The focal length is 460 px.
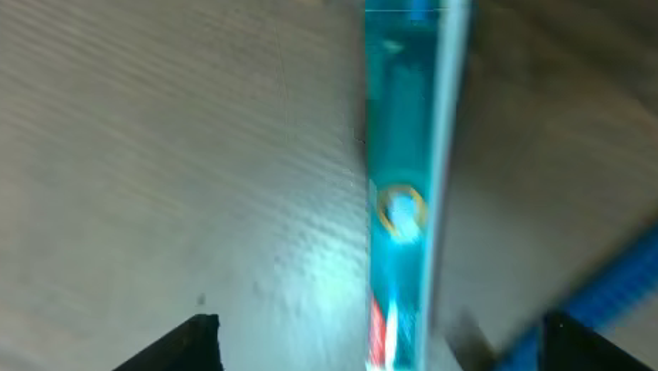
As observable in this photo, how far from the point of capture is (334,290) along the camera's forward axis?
17.7cm

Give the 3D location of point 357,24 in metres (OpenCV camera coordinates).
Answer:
(0.010, -0.055, 0.156)

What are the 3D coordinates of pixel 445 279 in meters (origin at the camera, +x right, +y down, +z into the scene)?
(0.043, 0.034, 0.166)

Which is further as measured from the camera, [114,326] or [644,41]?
[114,326]

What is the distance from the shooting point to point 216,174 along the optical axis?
17.9cm

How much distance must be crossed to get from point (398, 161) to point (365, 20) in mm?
48

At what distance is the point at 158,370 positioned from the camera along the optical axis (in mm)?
76

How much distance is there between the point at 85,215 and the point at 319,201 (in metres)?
0.10

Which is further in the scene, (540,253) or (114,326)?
(114,326)

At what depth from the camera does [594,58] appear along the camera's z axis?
0.461 feet

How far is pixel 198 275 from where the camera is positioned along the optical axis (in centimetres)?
18.9

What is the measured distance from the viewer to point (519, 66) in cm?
14.7

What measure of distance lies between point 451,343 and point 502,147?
7.5cm

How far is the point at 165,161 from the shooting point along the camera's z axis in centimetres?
18.3

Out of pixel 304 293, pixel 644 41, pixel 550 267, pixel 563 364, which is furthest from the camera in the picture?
pixel 304 293

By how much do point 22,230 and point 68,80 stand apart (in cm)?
6.9

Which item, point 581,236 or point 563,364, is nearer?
point 563,364

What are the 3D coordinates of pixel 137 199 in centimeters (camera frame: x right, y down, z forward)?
(-7.5, 0.5, 18.9)

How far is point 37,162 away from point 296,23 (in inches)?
4.81

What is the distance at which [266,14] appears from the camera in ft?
0.54

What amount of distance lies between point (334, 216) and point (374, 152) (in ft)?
0.10

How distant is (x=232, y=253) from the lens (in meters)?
0.18

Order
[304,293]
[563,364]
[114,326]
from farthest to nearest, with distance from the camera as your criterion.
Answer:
[114,326], [304,293], [563,364]
